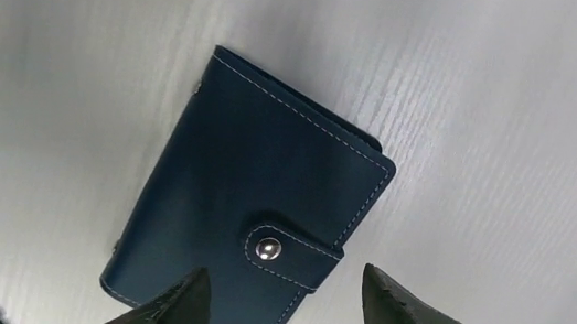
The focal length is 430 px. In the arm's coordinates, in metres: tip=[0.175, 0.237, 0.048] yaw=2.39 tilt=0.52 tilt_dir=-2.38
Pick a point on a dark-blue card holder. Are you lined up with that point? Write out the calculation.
Dark-blue card holder: pixel (262, 184)
Going straight down, the gripper lands at: (286, 251)
Error right in the image ≈ -0.009 m
Error up in the image ≈ 0.026 m
Image right, in the arm's axes = (cos(yaw), sin(yaw)) = (cos(2.39), sin(2.39)) = (-0.731, 0.683)
Image up, in the arm's axes = (-sin(yaw), cos(yaw)) = (-0.683, -0.731)
Move = error right · image right + error up · image up = -0.009 · (-0.731, 0.683) + 0.026 · (-0.683, -0.731) = (-0.011, -0.025) m
New position = tip + move = (0.175, 0.237) + (-0.011, -0.025) = (0.164, 0.212) m
Length of the move = √((-0.011)² + (-0.025)²) = 0.027 m
Lined up (within 0.02 m)? 0.027 ≥ 0.02, so no
